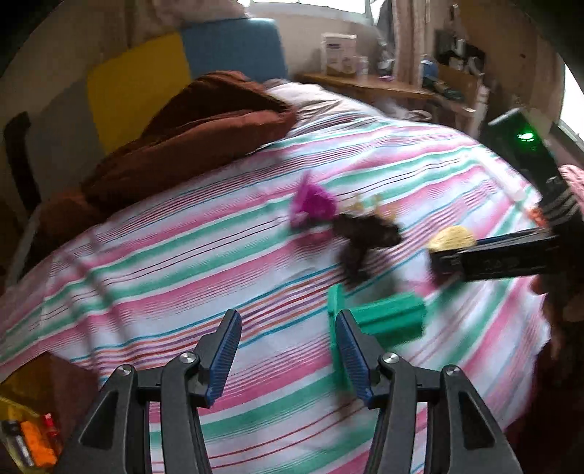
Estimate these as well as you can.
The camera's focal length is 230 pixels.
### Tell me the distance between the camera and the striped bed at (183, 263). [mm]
200

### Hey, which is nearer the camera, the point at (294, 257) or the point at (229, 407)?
point at (229, 407)

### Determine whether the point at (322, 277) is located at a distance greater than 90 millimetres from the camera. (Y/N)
Y.

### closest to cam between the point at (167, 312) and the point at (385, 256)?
point at (167, 312)

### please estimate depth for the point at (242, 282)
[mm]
185

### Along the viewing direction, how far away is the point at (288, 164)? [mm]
295

